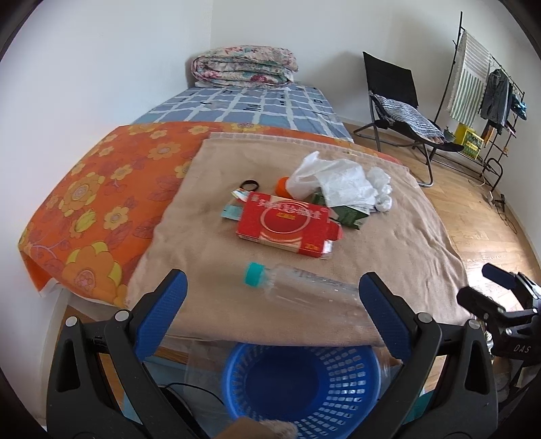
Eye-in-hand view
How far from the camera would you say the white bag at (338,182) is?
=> 35.8 cm
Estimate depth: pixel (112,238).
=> 30.6 cm
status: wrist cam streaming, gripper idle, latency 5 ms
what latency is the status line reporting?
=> The reported latency is 5 ms.
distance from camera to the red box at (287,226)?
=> 31.3 cm
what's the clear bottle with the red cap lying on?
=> Its cap is teal; it's on the beige cloth.
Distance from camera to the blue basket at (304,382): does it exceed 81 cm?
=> no
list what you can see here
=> A bed with a folded blanket, a black folding chair, a clothes rack, a table with a beige cloth, a red box, a clear bottle, white plastic bags and a blue basket.
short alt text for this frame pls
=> Cluttered cloth-covered table in a bedroom
